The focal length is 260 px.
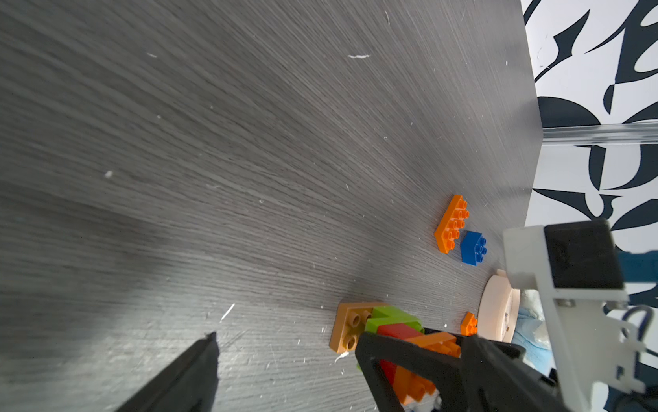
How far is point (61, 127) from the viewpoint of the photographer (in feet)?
0.304

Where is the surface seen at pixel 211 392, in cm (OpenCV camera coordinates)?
(-4.4, 6.6, 10.0)

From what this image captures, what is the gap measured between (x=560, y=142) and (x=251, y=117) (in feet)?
3.033

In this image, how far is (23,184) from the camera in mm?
88

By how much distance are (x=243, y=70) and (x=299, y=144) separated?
0.047 metres

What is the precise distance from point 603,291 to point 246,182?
175 mm

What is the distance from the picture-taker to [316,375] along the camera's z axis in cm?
19.6

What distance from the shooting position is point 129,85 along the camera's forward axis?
0.340ft

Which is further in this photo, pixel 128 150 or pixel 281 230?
pixel 281 230

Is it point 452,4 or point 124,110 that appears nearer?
point 124,110

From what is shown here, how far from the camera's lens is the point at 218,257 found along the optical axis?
0.135 metres

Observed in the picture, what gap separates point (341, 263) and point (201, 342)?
0.119 metres

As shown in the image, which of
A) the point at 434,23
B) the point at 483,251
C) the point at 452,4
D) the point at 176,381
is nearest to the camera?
the point at 176,381

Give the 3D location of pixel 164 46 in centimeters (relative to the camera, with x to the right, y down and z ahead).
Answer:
(-6.8, -6.1, 11.0)

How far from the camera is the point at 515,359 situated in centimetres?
15.8

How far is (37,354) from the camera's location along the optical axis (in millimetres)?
95

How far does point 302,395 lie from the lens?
0.615 ft

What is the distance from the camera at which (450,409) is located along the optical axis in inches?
4.43

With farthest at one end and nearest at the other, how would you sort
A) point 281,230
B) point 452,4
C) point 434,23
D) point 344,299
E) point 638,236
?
point 638,236
point 452,4
point 434,23
point 344,299
point 281,230

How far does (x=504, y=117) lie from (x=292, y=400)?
0.499 m

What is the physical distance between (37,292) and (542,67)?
819mm

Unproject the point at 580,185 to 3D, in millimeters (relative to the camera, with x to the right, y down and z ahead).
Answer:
(671, -52, 686)

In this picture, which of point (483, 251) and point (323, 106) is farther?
point (483, 251)
